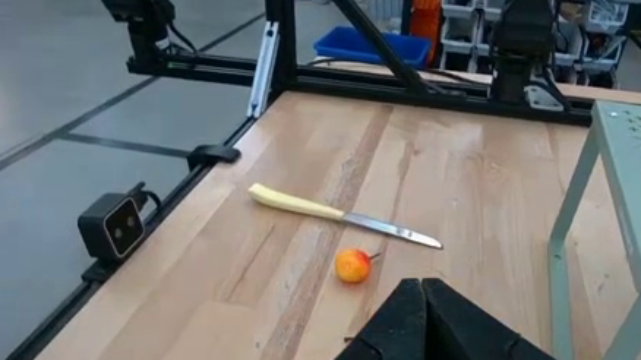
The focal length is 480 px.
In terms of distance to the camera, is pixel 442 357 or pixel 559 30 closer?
pixel 442 357

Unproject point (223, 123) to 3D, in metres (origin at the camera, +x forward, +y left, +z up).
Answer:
(2.586, 0.504, 0.291)

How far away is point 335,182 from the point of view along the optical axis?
561 millimetres

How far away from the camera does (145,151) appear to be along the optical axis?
7.632 ft

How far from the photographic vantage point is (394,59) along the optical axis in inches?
28.73

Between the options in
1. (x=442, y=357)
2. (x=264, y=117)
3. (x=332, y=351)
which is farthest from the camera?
(x=264, y=117)

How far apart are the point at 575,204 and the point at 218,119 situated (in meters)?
2.37

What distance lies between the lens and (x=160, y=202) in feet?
1.72

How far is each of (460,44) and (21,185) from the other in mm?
2029

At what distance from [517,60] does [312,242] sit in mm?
436

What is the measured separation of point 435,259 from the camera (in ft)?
1.45

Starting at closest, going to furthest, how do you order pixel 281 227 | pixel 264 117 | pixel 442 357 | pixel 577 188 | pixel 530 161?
pixel 442 357, pixel 577 188, pixel 281 227, pixel 530 161, pixel 264 117

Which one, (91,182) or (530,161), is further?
(91,182)

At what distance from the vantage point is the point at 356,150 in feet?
2.06

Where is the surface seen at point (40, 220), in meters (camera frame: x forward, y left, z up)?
(1.868, 1.042, -0.156)

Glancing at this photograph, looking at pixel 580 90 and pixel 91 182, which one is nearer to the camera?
pixel 580 90

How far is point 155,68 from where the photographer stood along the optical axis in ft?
2.80

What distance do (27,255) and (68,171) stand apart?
1.856 feet

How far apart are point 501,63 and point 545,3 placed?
0.331 feet

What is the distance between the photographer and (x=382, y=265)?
43.7 centimetres

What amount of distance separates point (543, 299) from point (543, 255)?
0.07 metres

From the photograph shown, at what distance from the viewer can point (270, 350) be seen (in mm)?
358

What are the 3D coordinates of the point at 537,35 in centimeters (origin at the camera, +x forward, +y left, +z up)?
(63.9, -30.2, 20.0)
